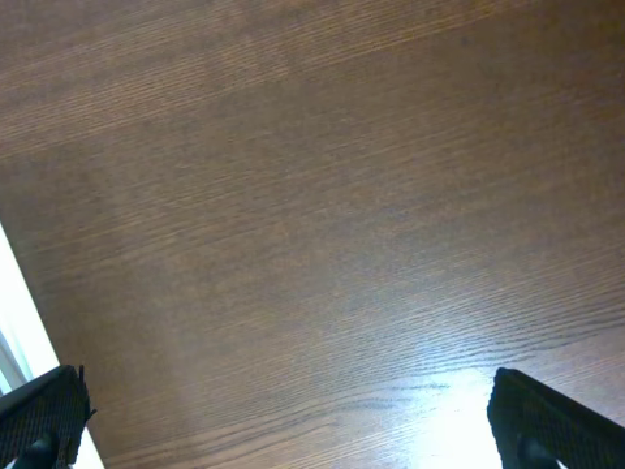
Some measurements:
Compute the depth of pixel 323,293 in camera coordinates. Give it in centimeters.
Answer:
Its depth is about 33.2cm.
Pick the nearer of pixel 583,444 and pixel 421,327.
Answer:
Pixel 583,444, it seems.
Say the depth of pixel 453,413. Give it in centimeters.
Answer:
The camera is 35.4cm from pixel 453,413.
